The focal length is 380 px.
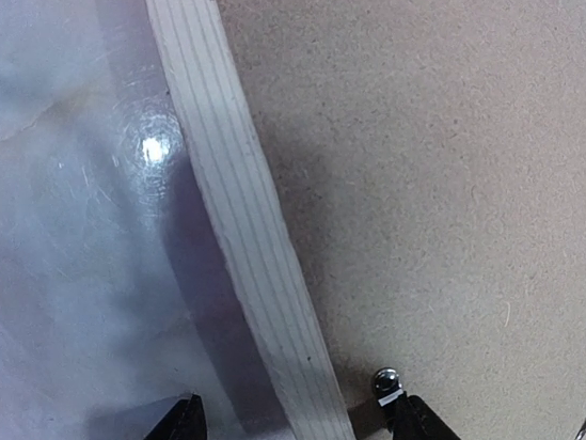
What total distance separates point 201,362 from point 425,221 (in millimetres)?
70

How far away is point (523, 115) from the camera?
100 mm

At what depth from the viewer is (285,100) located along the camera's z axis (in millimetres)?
83

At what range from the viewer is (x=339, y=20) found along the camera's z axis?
0.085 meters

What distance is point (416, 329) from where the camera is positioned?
0.097m

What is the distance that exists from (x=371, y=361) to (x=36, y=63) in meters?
0.118

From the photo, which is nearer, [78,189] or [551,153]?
[78,189]

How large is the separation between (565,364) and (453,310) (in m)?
0.074

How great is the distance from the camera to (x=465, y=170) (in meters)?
0.096

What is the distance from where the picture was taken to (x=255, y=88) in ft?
0.264

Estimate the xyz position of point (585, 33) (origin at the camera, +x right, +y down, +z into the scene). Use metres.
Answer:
(0.117, -0.076, 0.106)

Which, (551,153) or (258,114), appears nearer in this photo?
(258,114)

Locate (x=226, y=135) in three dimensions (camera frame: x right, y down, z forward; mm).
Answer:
(-13, -17, 72)

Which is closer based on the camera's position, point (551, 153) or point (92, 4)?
point (92, 4)

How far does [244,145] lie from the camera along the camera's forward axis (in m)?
0.073

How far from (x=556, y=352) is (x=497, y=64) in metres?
0.107

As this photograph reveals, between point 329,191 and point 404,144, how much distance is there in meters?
0.024

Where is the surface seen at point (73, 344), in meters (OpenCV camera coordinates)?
(-0.058, 0.033, 0.084)

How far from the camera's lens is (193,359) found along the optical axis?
0.304 ft

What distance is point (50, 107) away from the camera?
7.8 cm

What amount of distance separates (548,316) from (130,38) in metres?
0.156
